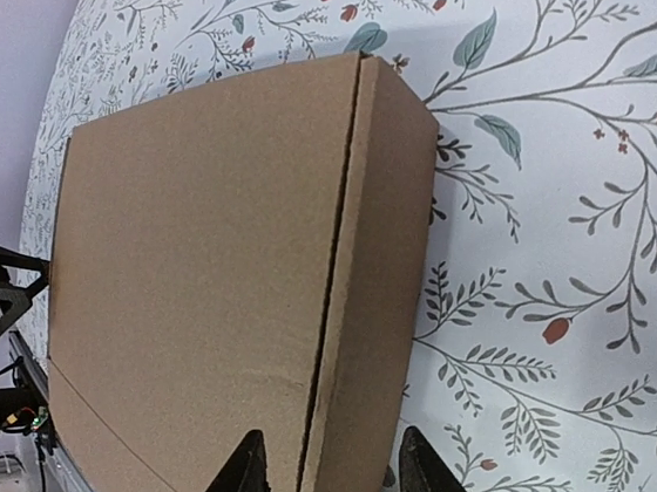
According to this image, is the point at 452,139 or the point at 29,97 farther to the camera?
the point at 29,97

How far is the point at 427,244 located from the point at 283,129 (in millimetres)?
74

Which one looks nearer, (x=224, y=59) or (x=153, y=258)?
(x=153, y=258)

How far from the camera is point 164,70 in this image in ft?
0.97

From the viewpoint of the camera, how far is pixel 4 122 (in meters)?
0.54

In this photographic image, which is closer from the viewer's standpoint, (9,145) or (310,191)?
(310,191)

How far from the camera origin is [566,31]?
0.13m

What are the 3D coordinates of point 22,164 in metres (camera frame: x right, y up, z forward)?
(-0.569, 0.150, 0.584)

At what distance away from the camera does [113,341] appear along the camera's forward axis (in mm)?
186

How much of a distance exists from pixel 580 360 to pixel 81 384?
0.884 ft

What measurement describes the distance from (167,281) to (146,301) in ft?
0.07

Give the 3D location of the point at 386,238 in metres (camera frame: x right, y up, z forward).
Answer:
(0.019, 0.002, 0.129)

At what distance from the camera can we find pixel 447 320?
153 millimetres

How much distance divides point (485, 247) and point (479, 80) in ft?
0.23

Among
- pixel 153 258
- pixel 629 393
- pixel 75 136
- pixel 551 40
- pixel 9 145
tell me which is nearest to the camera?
pixel 629 393

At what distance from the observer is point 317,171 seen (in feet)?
0.39

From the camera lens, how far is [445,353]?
15.2cm

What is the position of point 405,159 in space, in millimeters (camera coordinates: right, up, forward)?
(27, 30, 134)

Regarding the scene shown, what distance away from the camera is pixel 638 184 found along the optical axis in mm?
113

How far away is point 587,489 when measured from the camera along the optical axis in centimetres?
11.1

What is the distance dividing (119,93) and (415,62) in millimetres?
319

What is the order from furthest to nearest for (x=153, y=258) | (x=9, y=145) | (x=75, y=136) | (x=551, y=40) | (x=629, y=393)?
(x=9, y=145) → (x=75, y=136) → (x=153, y=258) → (x=551, y=40) → (x=629, y=393)

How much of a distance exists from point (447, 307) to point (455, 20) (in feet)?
0.42
